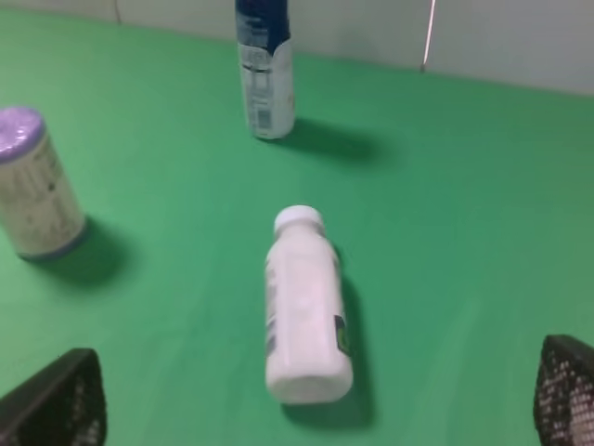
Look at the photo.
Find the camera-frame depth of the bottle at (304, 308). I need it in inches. 14.6 in from the camera.
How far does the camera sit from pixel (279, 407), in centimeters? 36.8 cm, roughly.
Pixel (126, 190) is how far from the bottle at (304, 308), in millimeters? Close to 241 mm.
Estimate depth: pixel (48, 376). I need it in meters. Around 0.099 m.
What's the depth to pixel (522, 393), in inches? It's 14.6 in away.
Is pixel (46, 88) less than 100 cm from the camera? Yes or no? Yes
